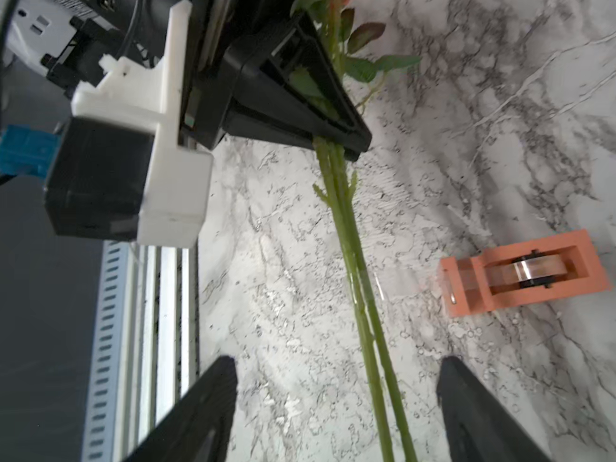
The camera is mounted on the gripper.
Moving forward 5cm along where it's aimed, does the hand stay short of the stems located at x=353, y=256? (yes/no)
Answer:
yes
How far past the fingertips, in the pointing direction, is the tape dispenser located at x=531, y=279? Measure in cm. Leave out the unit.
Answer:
13
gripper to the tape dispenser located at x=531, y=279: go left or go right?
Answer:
right
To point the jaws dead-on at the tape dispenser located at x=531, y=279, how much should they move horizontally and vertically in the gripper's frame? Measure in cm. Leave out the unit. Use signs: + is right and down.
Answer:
(15, 8)
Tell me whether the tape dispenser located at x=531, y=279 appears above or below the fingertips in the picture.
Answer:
above
